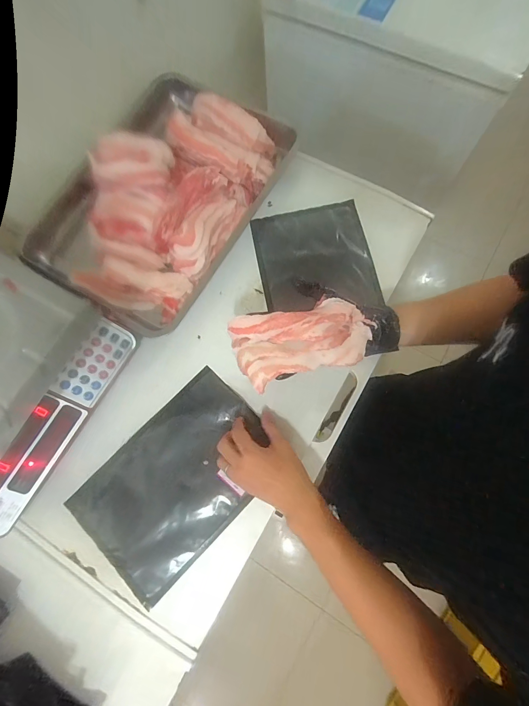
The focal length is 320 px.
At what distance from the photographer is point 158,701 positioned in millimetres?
437

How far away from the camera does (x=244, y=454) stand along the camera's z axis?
0.446 m

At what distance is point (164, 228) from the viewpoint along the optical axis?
1.752 feet

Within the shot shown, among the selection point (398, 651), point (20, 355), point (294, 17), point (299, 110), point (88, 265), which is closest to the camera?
point (398, 651)

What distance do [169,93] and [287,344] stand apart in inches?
24.12

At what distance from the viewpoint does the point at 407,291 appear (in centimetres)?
178.0

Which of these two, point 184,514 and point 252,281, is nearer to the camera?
point 184,514

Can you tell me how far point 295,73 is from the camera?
88.1 centimetres

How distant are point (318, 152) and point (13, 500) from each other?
1238 mm

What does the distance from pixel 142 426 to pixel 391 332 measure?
41.4 cm

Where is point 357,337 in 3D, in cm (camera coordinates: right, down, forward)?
(13.2, -2.2, 45.7)

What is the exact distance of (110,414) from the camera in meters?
0.539

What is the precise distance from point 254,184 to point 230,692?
2.003 meters

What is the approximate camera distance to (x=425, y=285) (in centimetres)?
176.4

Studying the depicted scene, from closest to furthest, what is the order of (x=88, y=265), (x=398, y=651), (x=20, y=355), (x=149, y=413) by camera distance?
1. (x=398, y=651)
2. (x=20, y=355)
3. (x=149, y=413)
4. (x=88, y=265)

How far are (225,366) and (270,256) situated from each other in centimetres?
21.5

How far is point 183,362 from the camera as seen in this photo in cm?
55.3

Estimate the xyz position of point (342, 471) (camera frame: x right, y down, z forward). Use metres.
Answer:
(0.169, 0.258, 0.702)

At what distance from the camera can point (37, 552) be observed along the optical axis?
18.99 inches

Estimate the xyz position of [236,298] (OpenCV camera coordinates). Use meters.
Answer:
(-0.050, -0.098, 0.578)

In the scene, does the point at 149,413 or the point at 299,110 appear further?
the point at 299,110

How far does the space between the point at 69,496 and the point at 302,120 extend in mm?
1168

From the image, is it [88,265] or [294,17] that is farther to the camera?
[294,17]
